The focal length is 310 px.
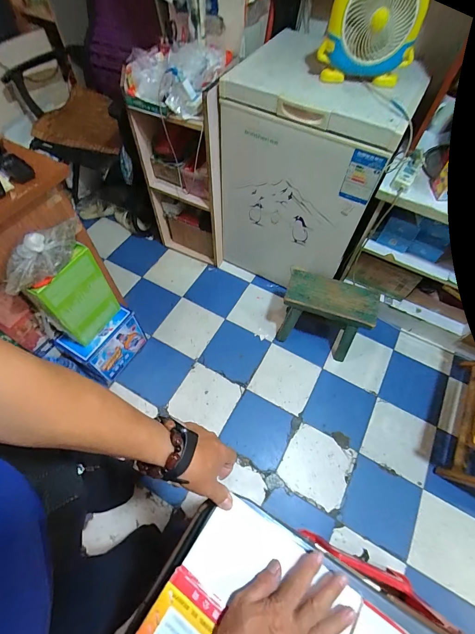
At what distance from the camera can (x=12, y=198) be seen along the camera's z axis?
0.770 m

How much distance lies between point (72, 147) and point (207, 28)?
74.1 centimetres

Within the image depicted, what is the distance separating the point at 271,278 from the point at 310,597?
128.7 cm

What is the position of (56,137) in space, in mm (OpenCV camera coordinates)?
(-793, -783, 1336)

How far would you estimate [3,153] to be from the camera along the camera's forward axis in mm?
871

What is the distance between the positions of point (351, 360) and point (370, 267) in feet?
1.357

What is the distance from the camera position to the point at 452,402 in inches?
50.41

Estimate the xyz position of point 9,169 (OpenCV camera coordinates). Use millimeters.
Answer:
(-598, -387, 801)

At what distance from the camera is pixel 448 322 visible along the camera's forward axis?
4.384 ft

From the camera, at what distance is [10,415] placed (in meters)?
0.239

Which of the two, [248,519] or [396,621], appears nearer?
[396,621]

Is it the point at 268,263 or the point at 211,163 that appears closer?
the point at 211,163

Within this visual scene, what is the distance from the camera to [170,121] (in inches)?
40.06

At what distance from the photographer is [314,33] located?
1.201 m

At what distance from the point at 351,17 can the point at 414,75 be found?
328 millimetres

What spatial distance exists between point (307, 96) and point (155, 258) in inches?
41.61

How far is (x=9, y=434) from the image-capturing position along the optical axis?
247 millimetres

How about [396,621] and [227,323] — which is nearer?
[396,621]

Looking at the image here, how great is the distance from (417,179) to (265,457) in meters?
1.096

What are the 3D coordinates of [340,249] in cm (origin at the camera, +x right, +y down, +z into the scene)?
(42.7, -28.0, 127.1)

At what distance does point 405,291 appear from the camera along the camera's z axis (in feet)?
4.379
